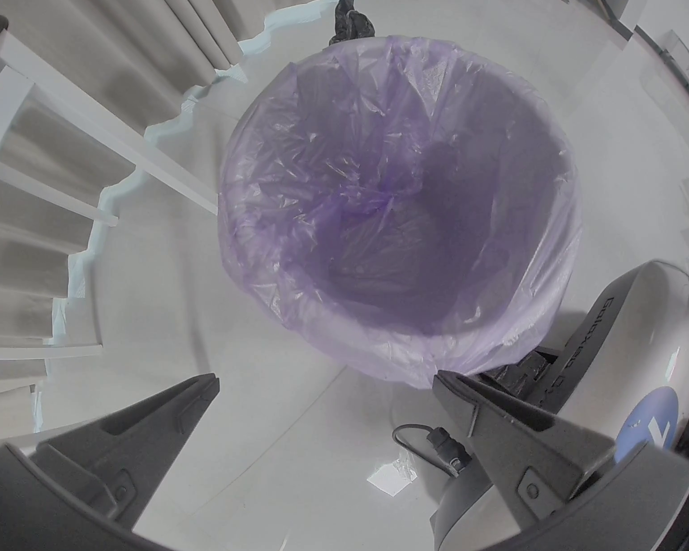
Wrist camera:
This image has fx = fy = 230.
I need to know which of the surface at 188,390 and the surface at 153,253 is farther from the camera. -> surface at 153,253
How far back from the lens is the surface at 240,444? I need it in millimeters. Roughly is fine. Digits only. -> 326
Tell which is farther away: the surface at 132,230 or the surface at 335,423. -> surface at 132,230
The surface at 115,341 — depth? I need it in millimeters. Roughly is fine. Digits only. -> 379
